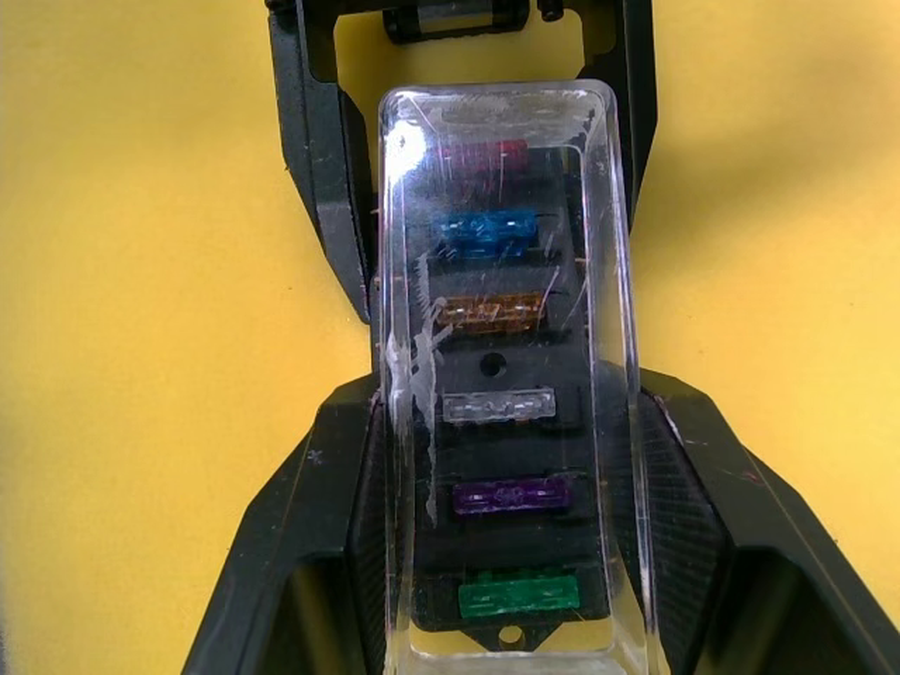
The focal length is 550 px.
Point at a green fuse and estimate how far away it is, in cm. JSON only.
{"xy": [488, 596], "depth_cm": 8.3}
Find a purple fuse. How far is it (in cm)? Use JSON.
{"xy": [529, 492], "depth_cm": 8.6}
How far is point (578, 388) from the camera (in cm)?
8.9
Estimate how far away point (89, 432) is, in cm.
13.3
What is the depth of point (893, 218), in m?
0.131
